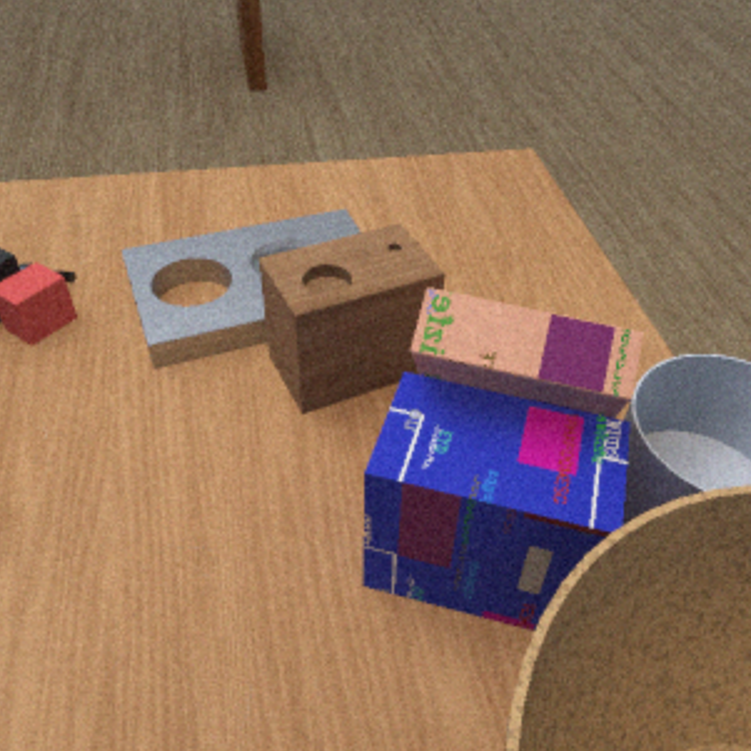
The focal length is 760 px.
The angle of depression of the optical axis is 45°.
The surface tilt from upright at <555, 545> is 0°.
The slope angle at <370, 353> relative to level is 90°.
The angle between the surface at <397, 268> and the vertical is 90°.
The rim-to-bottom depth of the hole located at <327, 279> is 0.7 cm.
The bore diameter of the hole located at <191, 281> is 4.0 cm.
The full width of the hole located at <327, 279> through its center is 2.2 cm.
